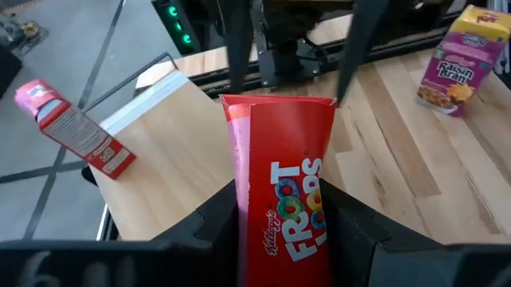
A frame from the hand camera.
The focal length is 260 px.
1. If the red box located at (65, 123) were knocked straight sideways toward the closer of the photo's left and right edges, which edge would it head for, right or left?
Left.
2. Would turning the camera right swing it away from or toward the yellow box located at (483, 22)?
Toward.
